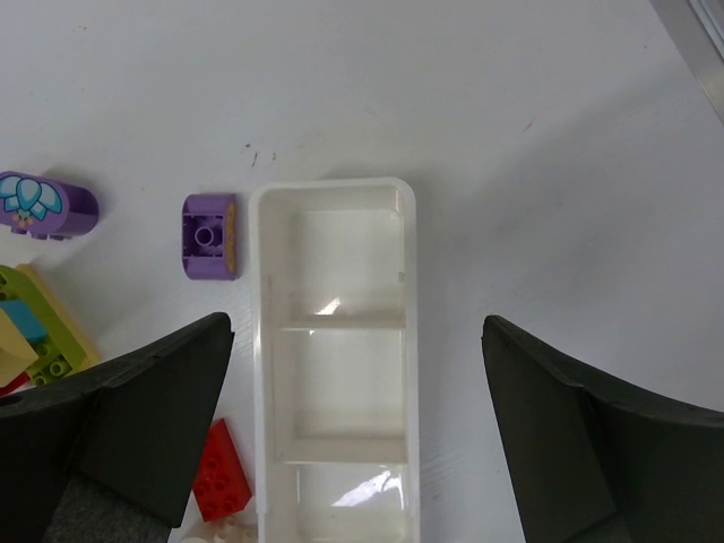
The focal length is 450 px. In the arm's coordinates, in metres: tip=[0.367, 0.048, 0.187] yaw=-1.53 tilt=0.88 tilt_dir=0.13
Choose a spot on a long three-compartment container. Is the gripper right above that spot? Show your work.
Long three-compartment container: at (333, 242)
Where the gripper would land: (392, 295)
Gap right in the image: about -0.042 m
Gap up in the image: about 0.038 m
Image right, in the arm's axes = (cos(yaw), sin(yaw)) = (cos(-1.53), sin(-1.53)) = (0.041, -0.999)
Image up, in the arm's axes = (-sin(yaw), cos(yaw)) = (0.999, 0.041)
Move = gap right * image right + gap up * image up = -0.042 * (0.041, -0.999) + 0.038 * (0.999, 0.041) = (0.036, 0.044) m
Goal = tip + move = (0.367, 0.048) + (0.036, 0.044) = (0.403, 0.092) m
Distance to move = sqrt(0.036^2 + 0.044^2) = 0.057 m
Lined up (within 0.02 m)? 0.057 >= 0.02, so no
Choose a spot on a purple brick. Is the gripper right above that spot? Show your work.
Purple brick: at (209, 214)
Where the gripper would land: (392, 295)
Gap right in the image: about -0.125 m
Gap up in the image: about 0.056 m
Image right, in the arm's axes = (cos(yaw), sin(yaw)) = (cos(-1.53), sin(-1.53)) = (0.041, -0.999)
Image up, in the arm's axes = (-sin(yaw), cos(yaw)) = (0.999, 0.041)
Move = gap right * image right + gap up * image up = -0.125 * (0.041, -0.999) + 0.056 * (0.999, 0.041) = (0.051, 0.127) m
Goal = tip + move = (0.367, 0.048) + (0.051, 0.127) = (0.418, 0.175) m
Distance to move = sqrt(0.051^2 + 0.127^2) = 0.137 m
Lined up (within 0.02 m)? 0.137 >= 0.02, so no
